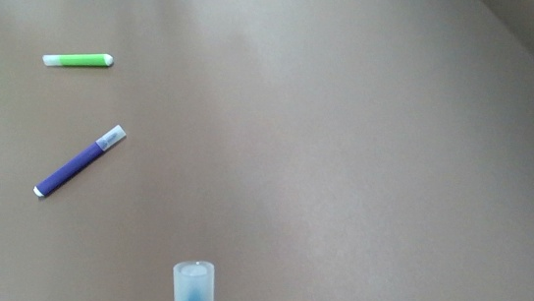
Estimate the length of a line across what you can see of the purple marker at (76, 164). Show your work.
Physical span ~ 13.1 cm
Endpoints: (36, 194), (122, 130)
Span in pixels = sqrt((122 - 36)**2 + (194 - 130)**2) = 107 px
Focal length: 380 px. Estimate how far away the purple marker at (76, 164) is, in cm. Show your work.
Distance from the camera = focal length * physical span / span in pixels = 380 * 13.1 / 107 = 46.5 cm
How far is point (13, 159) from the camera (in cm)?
52.0
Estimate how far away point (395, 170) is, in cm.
34.9
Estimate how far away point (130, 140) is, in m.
0.470
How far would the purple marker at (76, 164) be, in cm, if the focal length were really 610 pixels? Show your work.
Distance from the camera = focal length * physical span / span in pixels = 610 * 13.1 / 107 = 74.7 cm
